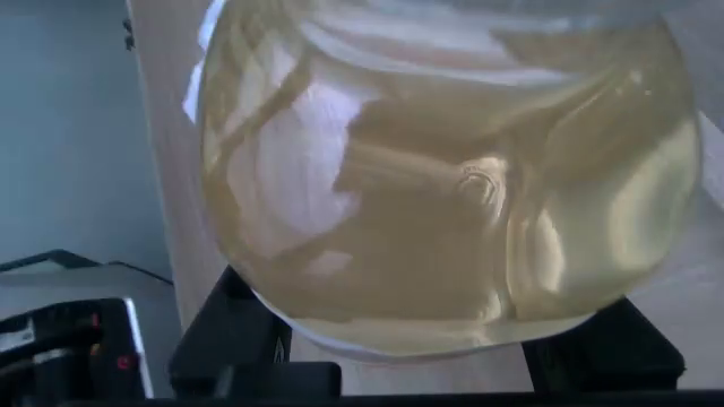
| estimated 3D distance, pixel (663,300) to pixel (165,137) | 54.7 cm |
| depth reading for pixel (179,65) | 39.5 cm |
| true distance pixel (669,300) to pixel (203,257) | 47.9 cm |
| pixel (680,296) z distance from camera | 37.7 cm |
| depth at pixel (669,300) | 38.7 cm |
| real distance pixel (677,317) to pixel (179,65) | 59.1 cm |
